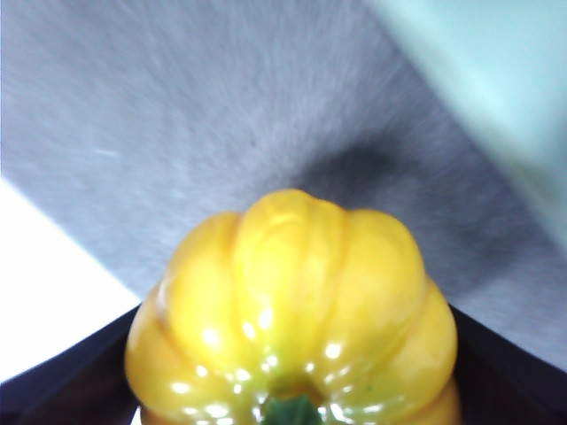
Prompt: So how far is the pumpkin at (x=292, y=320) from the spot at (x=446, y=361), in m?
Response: It comes to 0.032 meters.

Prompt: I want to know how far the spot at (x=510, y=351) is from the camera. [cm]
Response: 8.5 centimeters from the camera.

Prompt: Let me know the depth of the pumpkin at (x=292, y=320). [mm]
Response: It's 73 millimeters away.

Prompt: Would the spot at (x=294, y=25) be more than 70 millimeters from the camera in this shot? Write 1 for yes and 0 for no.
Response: 1

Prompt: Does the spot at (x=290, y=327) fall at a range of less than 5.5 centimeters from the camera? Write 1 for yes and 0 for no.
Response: 0

